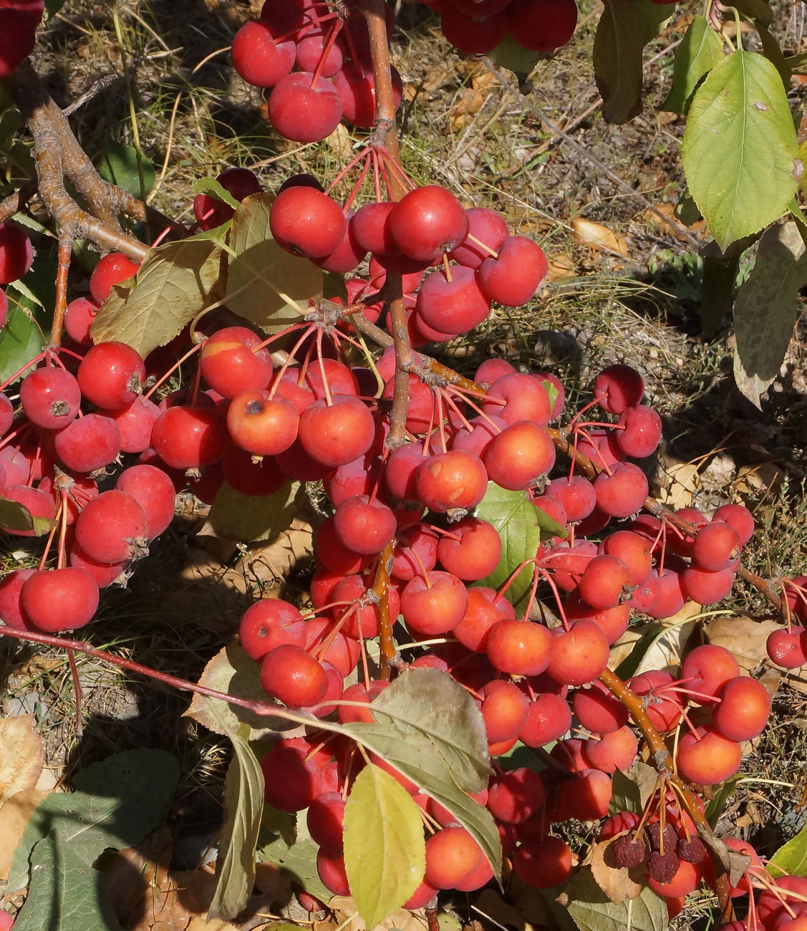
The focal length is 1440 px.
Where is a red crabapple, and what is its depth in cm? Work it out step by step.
Position in the image: (427, 223)
Endpoints: (392, 236), (462, 208)
Apparent size = √((462 - 392)² + (236 - 208)²) = 75 px
Actual size ≈ 2.1 cm
Depth = focal length · actual size / apparent size = 1440 · 2.1 / 75 = 40.3 cm
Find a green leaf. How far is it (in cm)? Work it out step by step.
Position in the image: (435, 748)
Endpoints: (394, 682), (500, 872)
Apparent size = √((500 - 394)² + (872 - 682)²) = 218 px
Actual size ≈ 6.3 cm
Depth = focal length · actual size / apparent size = 1440 · 6.3 / 218 = 41.6 cm
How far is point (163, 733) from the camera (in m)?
0.657
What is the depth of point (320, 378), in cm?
45.6
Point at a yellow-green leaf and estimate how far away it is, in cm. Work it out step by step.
Position in the image: (741, 147)
Endpoints: (737, 238), (742, 52)
Apparent size = √((742 - 737)² + (238 - 52)²) = 186 px
Actual size ≈ 6.2 cm
Depth = focal length · actual size / apparent size = 1440 · 6.2 / 186 = 48.0 cm
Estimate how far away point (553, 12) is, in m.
0.456
